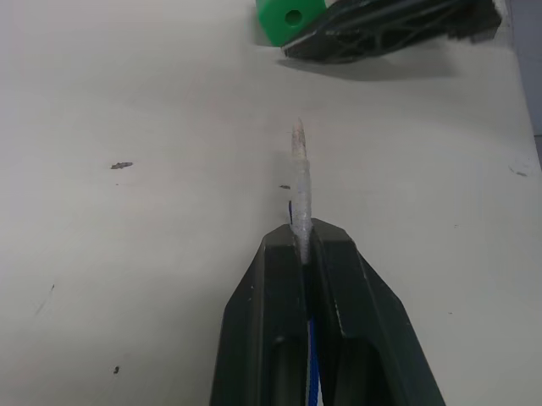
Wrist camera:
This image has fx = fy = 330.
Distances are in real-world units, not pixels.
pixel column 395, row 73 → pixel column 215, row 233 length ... 106 millimetres
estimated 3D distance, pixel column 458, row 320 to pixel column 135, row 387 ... 95 millimetres
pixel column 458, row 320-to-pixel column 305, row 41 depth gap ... 40 millimetres
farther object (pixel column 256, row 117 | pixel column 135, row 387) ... Pixel column 256, row 117
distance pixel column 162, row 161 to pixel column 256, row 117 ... 41 millimetres
